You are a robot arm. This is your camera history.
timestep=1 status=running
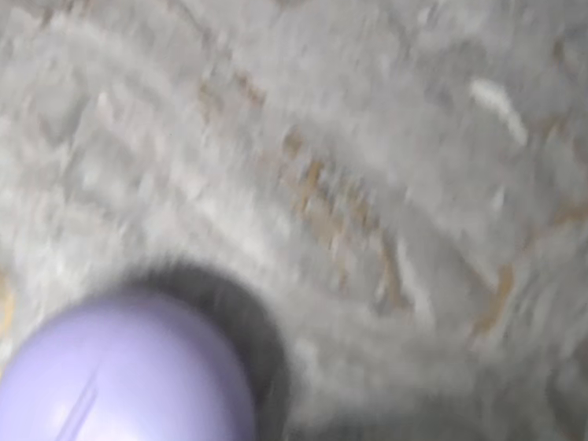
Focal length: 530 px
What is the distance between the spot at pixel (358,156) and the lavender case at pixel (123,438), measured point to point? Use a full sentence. Taking depth into account, the spot at pixel (358,156) and the lavender case at pixel (123,438) are 2.5 inches apart.
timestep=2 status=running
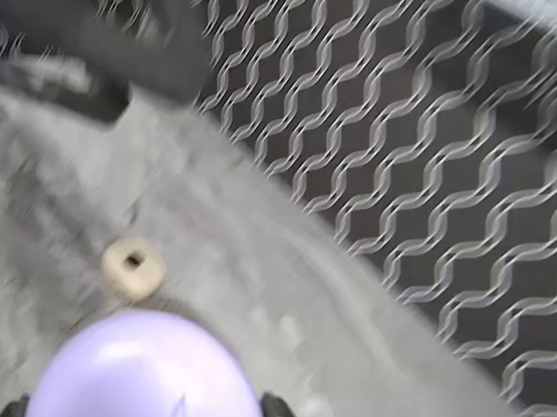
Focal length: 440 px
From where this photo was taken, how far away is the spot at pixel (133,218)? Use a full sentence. From the lens, the spot at pixel (133,218) is about 16.8 inches away.
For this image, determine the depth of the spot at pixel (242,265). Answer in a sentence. The distance from the camera to the spot at pixel (242,265) comes out to 18.9 inches.
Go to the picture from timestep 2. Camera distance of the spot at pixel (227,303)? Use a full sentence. The depth at the spot at pixel (227,303) is 16.7 inches.
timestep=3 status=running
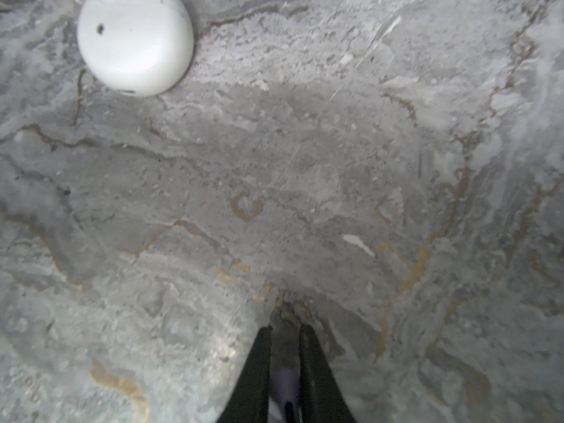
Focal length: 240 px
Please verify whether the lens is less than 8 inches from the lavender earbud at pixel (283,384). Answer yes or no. Yes
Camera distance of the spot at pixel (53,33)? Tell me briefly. The depth of the spot at pixel (53,33) is 5.0 inches.
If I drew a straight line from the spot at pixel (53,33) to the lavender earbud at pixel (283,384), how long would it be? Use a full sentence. From the spot at pixel (53,33) to the lavender earbud at pixel (283,384) it is 7.8 inches.
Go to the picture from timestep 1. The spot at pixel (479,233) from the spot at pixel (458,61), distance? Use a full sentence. The segment joining the spot at pixel (479,233) and the spot at pixel (458,61) has a length of 1.3 inches.
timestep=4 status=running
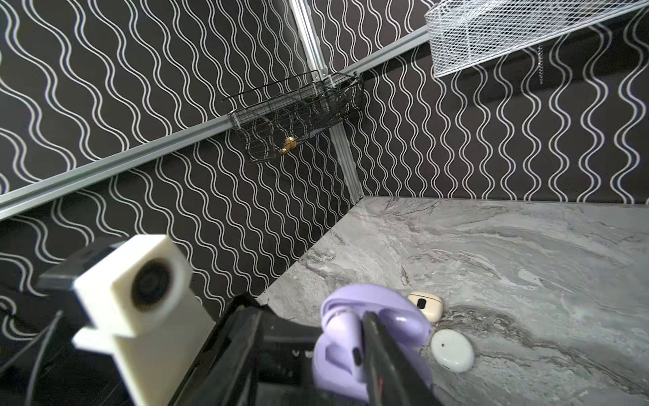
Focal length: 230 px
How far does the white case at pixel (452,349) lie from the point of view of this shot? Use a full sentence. From where the picture was taken, the white case at pixel (452,349) is about 11.6 inches away.
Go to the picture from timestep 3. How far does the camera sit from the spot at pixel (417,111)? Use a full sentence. The spot at pixel (417,111) lies at roughly 4.0 inches from the camera.
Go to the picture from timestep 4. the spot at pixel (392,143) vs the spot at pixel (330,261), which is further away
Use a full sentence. Out of the spot at pixel (392,143) and the spot at pixel (330,261), the one further from the camera is the spot at pixel (392,143).
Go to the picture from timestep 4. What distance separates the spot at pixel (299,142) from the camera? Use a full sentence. The depth at the spot at pixel (299,142) is 22.0 inches.
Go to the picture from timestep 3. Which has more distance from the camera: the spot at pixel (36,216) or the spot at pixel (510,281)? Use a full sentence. Of the pair the spot at pixel (510,281) and the spot at pixel (36,216), the one farther out is the spot at pixel (36,216).
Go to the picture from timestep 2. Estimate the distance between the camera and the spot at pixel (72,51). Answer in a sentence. The distance from the camera to the spot at pixel (72,51) comes out to 3.2 inches.
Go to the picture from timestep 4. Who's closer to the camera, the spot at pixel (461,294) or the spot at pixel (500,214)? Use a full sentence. Comparing the spot at pixel (461,294) and the spot at pixel (500,214), the smaller distance from the camera belongs to the spot at pixel (461,294).
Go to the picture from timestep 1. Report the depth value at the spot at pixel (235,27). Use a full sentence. From the lens, the spot at pixel (235,27) is about 4.4 inches away.
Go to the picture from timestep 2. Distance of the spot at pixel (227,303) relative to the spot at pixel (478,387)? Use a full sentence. Measured in 3D, the distance from the spot at pixel (478,387) to the spot at pixel (227,303) is 12.4 inches.
